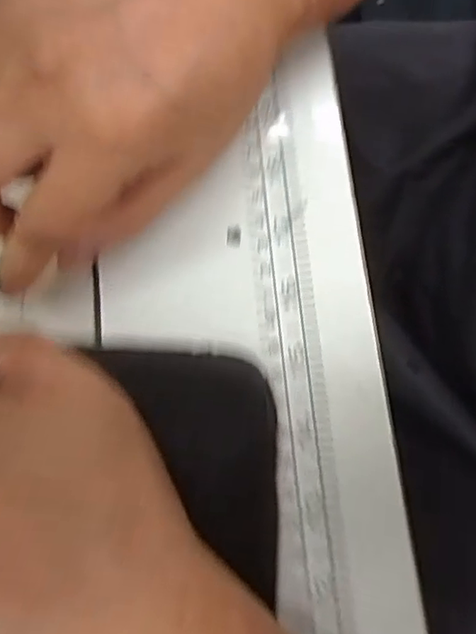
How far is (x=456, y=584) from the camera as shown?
0.326m

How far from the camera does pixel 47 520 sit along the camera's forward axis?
0.613 ft

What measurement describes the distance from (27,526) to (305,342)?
0.104 meters

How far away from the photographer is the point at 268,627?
203 mm

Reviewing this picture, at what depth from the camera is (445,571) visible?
329mm

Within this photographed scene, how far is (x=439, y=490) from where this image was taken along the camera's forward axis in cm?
34.7

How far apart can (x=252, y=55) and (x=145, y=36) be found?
0.037 meters

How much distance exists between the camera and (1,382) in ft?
0.683

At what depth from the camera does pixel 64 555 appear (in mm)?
186

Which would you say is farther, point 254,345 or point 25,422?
point 254,345

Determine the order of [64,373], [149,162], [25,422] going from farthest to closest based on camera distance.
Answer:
[64,373] > [25,422] > [149,162]

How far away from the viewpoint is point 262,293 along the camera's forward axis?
0.232 meters

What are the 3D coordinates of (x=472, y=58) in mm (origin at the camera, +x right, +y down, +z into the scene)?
(174, -189, 369)

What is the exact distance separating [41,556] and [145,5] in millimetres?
160

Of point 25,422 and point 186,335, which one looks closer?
point 25,422

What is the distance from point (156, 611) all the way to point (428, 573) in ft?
0.620

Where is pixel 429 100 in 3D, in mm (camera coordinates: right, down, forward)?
(136, -152, 364)

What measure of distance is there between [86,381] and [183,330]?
3.7 centimetres

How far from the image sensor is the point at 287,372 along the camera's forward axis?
231mm

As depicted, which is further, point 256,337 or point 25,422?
point 256,337

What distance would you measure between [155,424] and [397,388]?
0.605 ft

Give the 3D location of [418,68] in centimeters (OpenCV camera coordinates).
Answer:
(13.4, -18.1, 37.4)

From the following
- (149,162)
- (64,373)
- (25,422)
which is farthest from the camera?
(64,373)
